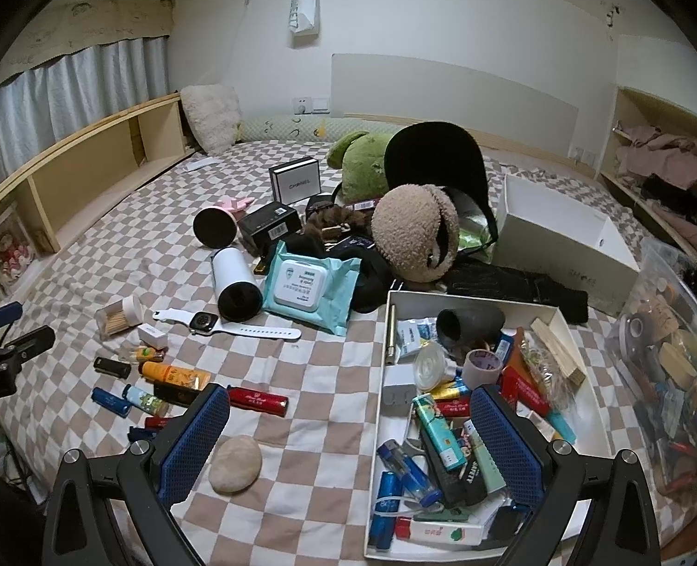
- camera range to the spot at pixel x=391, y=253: 0.421 metres
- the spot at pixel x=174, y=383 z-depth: 0.298 metres
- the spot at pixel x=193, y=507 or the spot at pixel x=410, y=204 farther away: the spot at pixel x=410, y=204
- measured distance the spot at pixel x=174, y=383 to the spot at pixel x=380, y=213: 0.380 metres
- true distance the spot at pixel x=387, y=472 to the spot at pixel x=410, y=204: 0.348 metres
